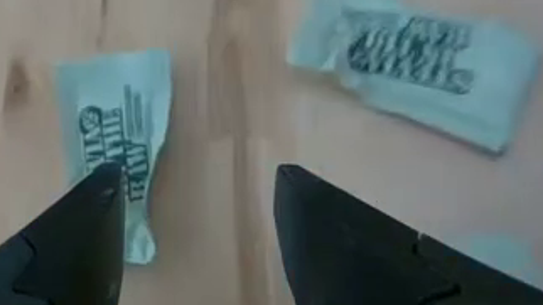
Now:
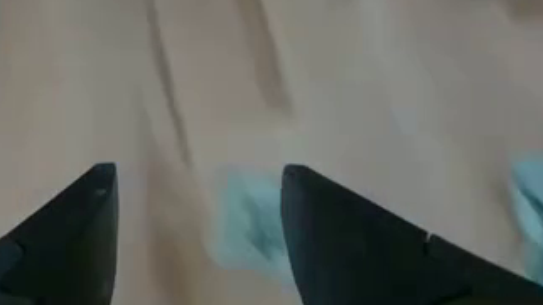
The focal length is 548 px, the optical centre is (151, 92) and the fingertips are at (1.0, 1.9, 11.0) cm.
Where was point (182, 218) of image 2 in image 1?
[258, 23]
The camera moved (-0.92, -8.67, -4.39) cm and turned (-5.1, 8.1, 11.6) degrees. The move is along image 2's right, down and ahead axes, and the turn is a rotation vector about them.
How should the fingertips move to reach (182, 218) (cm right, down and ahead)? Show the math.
In image 1: (258, 23)
Lens distortion: small
With the camera's turn undone = (258, 23) rotated by (5.1, -8.1, -11.6) degrees = (160, -38)
Shift in y = -38 − 218 = -256 px
Pixels from centre = -38 − 92 = -130 px
Depth = (focal length × move down − pixels from centre × move ahead) ÷ shift = (548 × (-8.67) − (-130) × (-4.39)) ÷ (-256) = (-4751.16 − 570.7) ÷ (-256) = -5321.86 ÷ (-256) = 20.8 cm
Right of the camera = (x − centre x) × depth ÷ focal length = (182 − 151) × 20.8 ÷ 548 = 1.2 cm
Down from the camera = (y − centre y) × depth ÷ focal length = (218 − 92) × 20.8 ÷ 548 = 4.8 cm
Offset = (right, down, depth) − fingertips = (1.2, 4.8, 20.8) − (1.0, 1.9, 11.0) = (0.2, 2.9, 9.8) cm
If I closed now, would that point be between the fingertips? no
